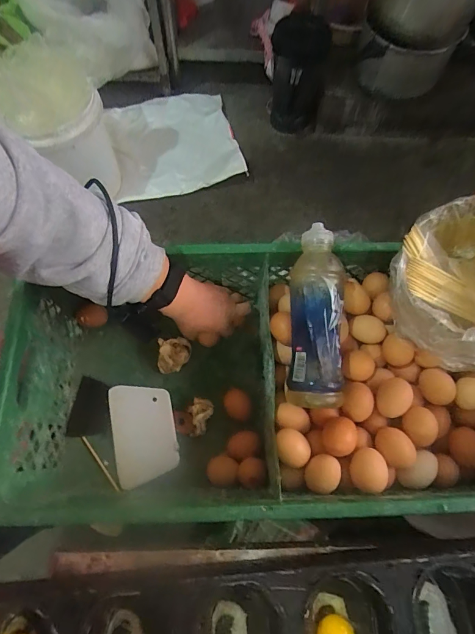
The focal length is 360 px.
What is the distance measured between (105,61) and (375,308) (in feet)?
3.530

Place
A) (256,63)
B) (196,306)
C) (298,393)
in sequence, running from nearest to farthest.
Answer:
(298,393) → (196,306) → (256,63)

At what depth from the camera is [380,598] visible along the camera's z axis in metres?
0.322

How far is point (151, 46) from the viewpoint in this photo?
1282mm

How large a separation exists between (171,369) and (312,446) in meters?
0.247

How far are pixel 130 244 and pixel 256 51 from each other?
1.315 meters

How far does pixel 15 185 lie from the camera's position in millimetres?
279

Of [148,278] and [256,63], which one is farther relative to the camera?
[256,63]

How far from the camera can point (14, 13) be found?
990mm

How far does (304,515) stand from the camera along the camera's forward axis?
379 millimetres

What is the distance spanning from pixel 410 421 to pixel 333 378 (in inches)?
4.91

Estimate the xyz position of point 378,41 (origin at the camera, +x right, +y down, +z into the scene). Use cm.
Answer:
(44.1, -86.5, 113.5)

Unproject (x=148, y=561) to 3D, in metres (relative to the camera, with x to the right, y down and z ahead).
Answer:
(-0.088, 0.242, 0.358)

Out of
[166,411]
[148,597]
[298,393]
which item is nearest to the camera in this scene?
[148,597]

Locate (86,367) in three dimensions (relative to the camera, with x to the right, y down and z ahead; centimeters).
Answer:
(-25.0, 8.3, 59.9)

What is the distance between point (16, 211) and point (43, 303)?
0.251 m

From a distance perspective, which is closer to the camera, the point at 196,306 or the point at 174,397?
the point at 196,306

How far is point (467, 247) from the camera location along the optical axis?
47.5cm

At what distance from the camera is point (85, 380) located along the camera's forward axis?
1.956 feet

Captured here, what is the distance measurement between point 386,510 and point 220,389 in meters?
0.285

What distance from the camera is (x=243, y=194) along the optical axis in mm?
1334

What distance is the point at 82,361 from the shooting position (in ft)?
1.967

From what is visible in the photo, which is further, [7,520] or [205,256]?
[205,256]
